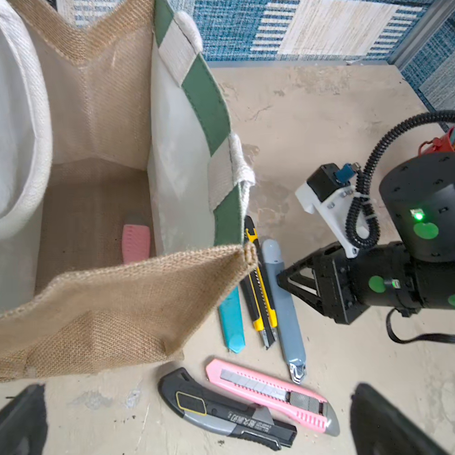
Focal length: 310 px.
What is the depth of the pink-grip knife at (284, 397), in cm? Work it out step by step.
Real size ~ 16.4 cm
Edges: (208, 363), (338, 422)
Apparent size = sqrt((338 - 208)**2 + (422 - 363)**2) = 143 px
Depth = focal length * real size / apparent size = 310 * 16.4 / 143 = 35.6 cm
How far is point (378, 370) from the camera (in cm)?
40.0
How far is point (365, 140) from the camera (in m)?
0.59
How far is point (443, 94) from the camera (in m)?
0.73
